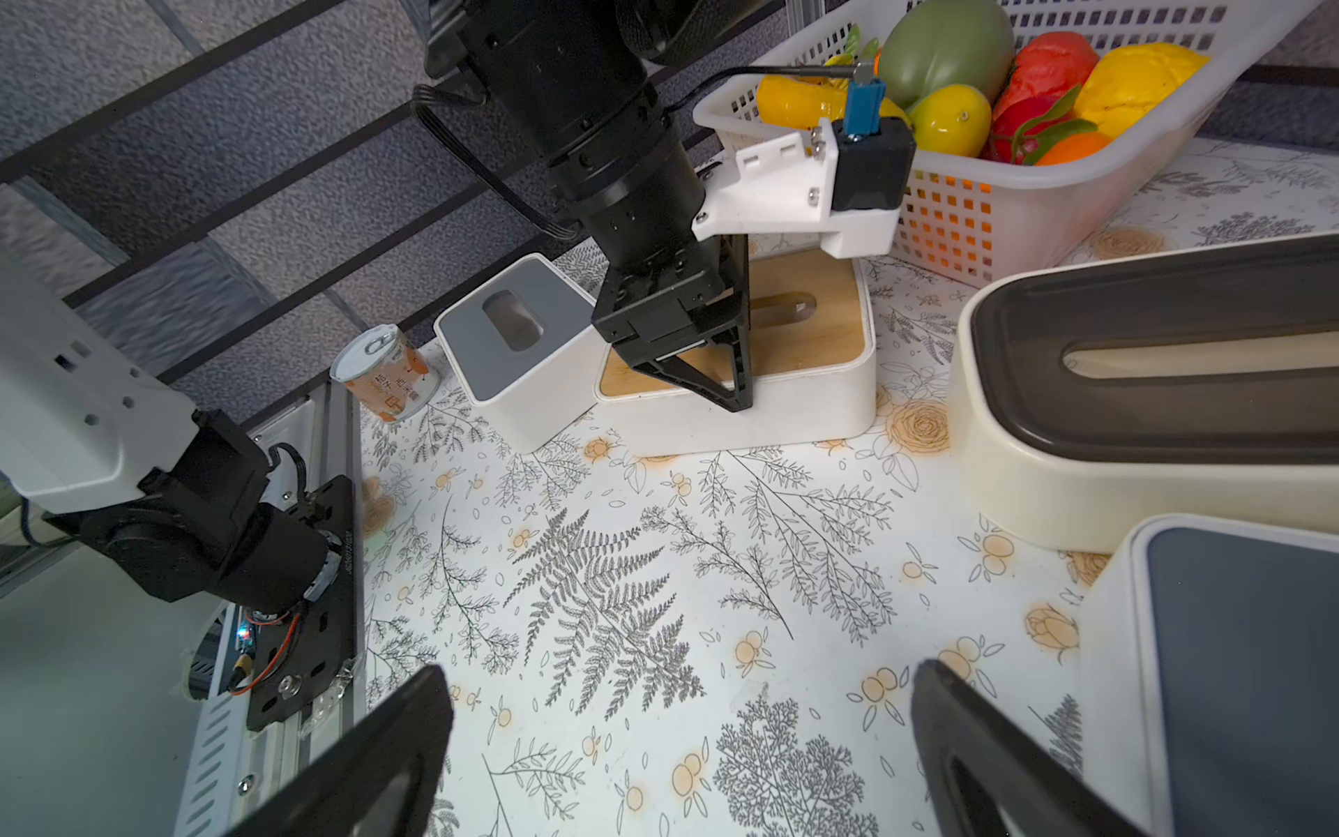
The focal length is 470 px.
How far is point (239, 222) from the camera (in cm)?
48.5
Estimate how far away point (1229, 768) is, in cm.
12.8
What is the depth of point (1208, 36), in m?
0.33
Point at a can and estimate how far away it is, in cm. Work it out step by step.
Location: (383, 370)
Edge pixels: (353, 340), (416, 411)
Span in the image = √((416 - 353)² + (411 - 340)²) = 95 px
True span ≈ 9.5 cm
Distance from the camera = focal length · true span / span in the image = 470 · 9.5 / 95 = 47.0 cm
